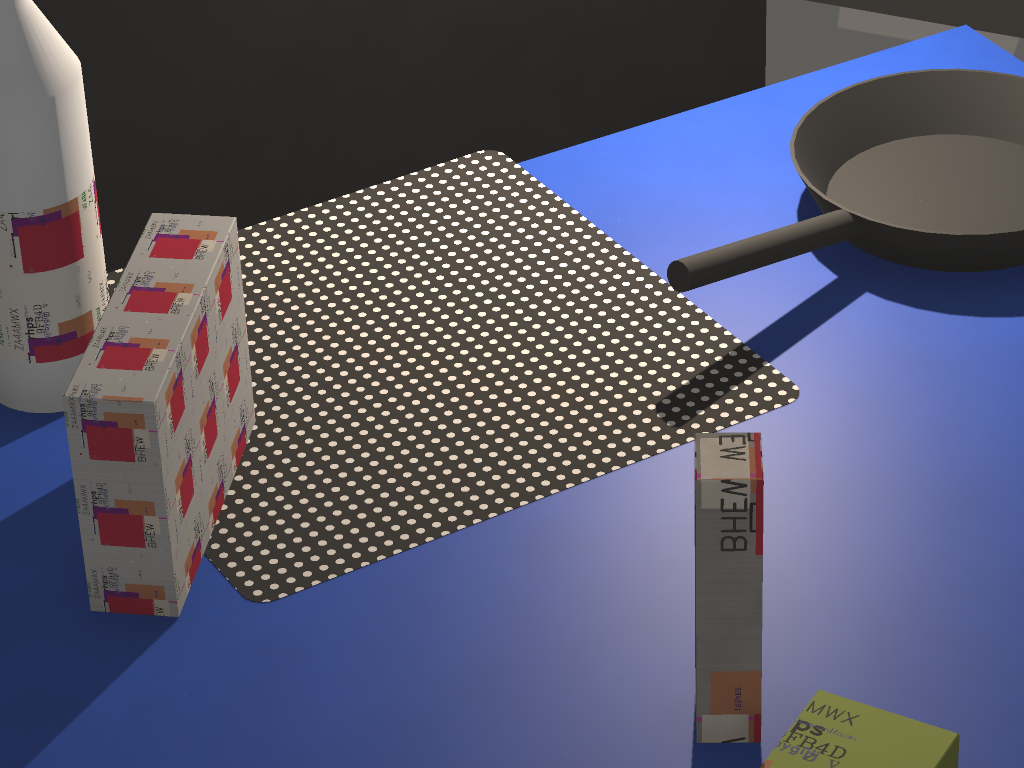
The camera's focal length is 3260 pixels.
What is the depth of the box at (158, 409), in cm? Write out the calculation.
Real span: about 24.8 cm
Opposite edges: (142, 232), (178, 616)
Apparent span = sqrt((178 - 142)^2 + (616 - 232)^2) = 386 px
Distance = focal length * real span / apparent span = 3260 * 24.8 / 386 = 209.5 cm
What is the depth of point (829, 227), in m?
2.249
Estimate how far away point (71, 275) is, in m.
2.123
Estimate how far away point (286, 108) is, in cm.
268.1
